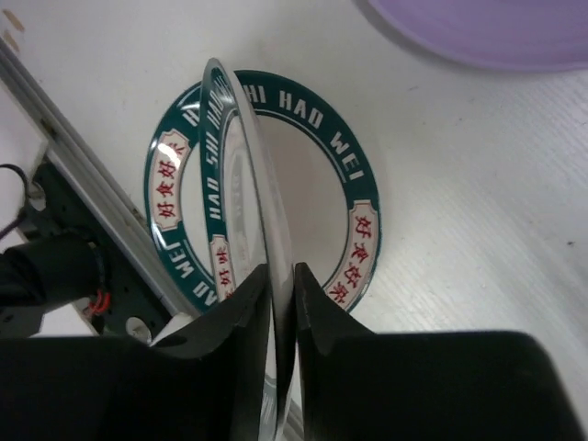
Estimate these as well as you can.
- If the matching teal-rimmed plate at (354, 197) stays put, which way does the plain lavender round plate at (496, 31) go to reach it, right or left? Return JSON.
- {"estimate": "left"}
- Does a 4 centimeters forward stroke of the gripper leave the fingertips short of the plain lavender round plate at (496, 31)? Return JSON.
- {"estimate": true}
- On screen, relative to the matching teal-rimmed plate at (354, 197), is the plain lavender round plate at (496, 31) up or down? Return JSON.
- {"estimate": "up"}
